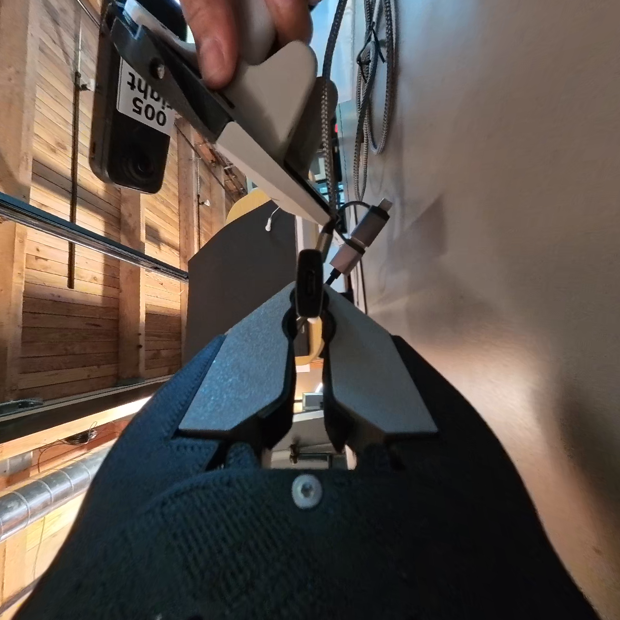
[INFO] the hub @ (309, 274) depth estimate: 9 cm
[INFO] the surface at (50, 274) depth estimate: 245 cm
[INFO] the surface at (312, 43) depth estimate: 34 cm
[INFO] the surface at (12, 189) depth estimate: 202 cm
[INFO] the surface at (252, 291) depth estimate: 48 cm
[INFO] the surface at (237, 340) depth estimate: 9 cm
